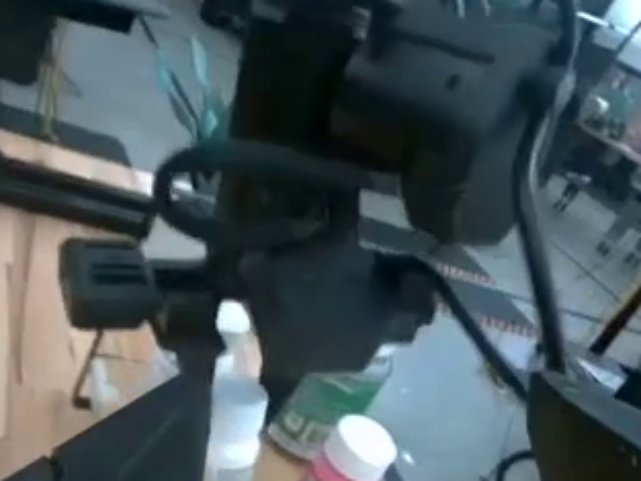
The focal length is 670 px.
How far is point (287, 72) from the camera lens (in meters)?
0.26

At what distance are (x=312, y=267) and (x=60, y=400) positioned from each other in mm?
293

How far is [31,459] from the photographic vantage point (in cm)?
40.4

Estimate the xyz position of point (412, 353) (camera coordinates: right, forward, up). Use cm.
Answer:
(37.9, 269.2, -46.4)

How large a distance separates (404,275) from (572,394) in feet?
0.56

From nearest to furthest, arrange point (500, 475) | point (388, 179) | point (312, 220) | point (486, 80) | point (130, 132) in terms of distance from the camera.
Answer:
1. point (486, 80)
2. point (388, 179)
3. point (312, 220)
4. point (500, 475)
5. point (130, 132)

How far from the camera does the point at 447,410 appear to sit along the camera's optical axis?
2431 mm

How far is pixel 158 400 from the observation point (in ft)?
0.29

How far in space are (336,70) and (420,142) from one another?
0.05 m

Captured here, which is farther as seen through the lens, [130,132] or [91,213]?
[130,132]

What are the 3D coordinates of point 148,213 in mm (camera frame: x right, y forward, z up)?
(-190, 734, 29)

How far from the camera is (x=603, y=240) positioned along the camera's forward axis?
4.70m

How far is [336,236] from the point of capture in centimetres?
25.9

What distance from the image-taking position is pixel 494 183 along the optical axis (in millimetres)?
228

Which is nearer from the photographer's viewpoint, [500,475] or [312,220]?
[312,220]

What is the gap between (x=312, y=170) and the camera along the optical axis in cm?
25.4

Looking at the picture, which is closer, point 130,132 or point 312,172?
point 312,172

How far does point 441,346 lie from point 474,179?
2744 millimetres

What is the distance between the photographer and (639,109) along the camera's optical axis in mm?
4895

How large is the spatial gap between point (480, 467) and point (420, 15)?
7.222 ft

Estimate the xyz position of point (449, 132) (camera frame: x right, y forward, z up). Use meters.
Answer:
(0.041, 0.211, 0.034)

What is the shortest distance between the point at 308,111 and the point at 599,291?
4.36 meters

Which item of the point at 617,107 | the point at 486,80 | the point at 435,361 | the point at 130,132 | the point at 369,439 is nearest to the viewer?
the point at 486,80
